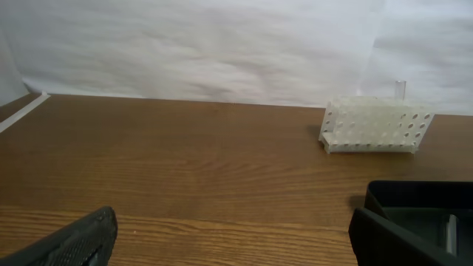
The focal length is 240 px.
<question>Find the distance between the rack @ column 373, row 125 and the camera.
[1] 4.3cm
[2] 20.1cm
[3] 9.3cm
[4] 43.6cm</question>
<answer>4</answer>
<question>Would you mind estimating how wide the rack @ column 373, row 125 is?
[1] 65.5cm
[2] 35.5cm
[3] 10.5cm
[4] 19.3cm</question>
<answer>3</answer>
